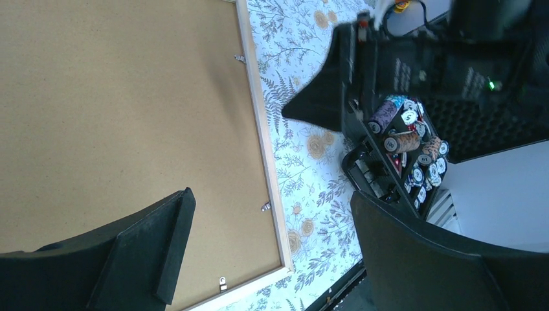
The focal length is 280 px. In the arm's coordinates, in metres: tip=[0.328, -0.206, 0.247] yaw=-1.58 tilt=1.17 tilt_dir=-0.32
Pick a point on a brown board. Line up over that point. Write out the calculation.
Brown board: pixel (128, 127)
Spot straight below the gripper: (160, 205)
Offset right in the image ≈ -0.044 m
Offset up in the image ≈ 0.089 m
Image right, in the arm's axes = (cos(yaw), sin(yaw)) = (cos(-1.58), sin(-1.58)) = (-0.009, -1.000)
Image up, in the arm's axes = (-sin(yaw), cos(yaw)) = (1.000, -0.009)
Move = offset right × image right + offset up × image up = -0.044 × (-0.009, -1.000) + 0.089 × (1.000, -0.009) = (0.089, 0.043) m
Target = tip + move = (0.328, -0.206) + (0.089, 0.043) = (0.417, -0.163) m
Length of the move = √(0.089² + 0.043²) = 0.099 m
Lined up already (within 0.02 m)? 0.099 ≥ 0.02, so no
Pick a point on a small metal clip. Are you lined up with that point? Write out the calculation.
Small metal clip: pixel (222, 278)
Spot straight below the gripper: (160, 205)
Offset right in the image ≈ 0.087 m
Offset up in the image ≈ -0.094 m
Image right, in the arm's axes = (cos(yaw), sin(yaw)) = (cos(-1.58), sin(-1.58)) = (-0.009, -1.000)
Image up, in the arm's axes = (-sin(yaw), cos(yaw)) = (1.000, -0.009)
Move = offset right × image right + offset up × image up = 0.087 × (-0.009, -1.000) + (-0.094) × (1.000, -0.009) = (-0.095, -0.086) m
Target = tip + move = (0.328, -0.206) + (-0.095, -0.086) = (0.233, -0.292) m
Length of the move = √((-0.095)² + (-0.086)²) = 0.128 m
Lined up (within 0.02 m)? 0.128 ≥ 0.02, so no
